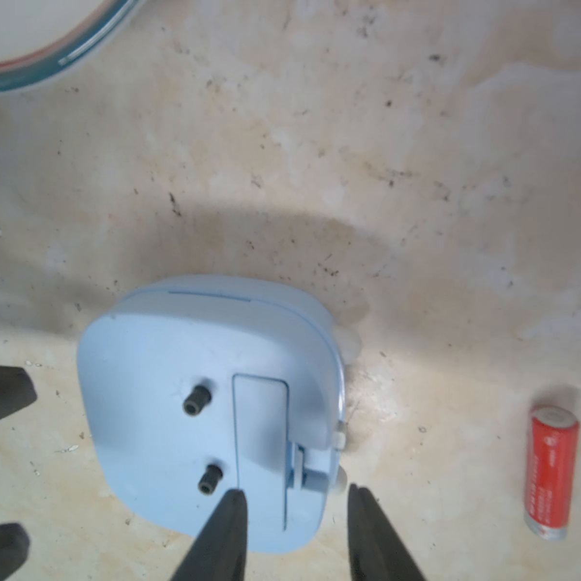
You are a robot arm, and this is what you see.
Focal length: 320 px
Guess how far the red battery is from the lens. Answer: 4.3in
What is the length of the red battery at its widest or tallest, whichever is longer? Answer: 2.0in
